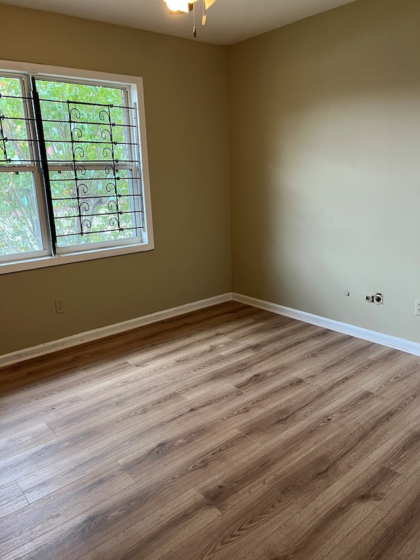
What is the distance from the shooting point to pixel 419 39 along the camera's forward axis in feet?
8.71

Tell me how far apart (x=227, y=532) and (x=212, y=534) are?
6 centimetres

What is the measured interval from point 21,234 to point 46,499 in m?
1.98

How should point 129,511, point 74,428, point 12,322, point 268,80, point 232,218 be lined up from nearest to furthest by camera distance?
point 129,511, point 74,428, point 12,322, point 268,80, point 232,218

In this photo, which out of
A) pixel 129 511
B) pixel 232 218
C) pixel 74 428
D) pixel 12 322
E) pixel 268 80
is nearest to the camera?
pixel 129 511

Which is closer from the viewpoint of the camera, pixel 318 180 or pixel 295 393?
pixel 295 393

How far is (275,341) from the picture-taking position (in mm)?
3344

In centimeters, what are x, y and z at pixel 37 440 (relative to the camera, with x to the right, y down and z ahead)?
(-91, 85, 223)

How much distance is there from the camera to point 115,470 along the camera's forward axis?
197 centimetres

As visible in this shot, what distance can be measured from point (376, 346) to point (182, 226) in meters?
1.99

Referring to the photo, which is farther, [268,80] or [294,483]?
[268,80]

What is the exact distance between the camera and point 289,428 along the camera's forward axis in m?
2.22

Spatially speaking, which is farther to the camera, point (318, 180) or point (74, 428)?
point (318, 180)

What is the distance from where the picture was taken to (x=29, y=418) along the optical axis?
244 centimetres

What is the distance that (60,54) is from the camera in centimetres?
305

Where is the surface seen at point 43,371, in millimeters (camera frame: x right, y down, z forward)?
(-1188, 656, 3002)

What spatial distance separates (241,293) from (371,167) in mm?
1867

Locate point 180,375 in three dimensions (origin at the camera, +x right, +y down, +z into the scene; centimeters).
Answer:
(-20, 65, 287)

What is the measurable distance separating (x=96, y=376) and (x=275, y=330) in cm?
152

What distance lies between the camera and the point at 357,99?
3057 millimetres

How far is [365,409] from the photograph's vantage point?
2.36 metres

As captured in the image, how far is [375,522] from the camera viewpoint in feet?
5.30

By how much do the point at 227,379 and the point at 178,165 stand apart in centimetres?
205
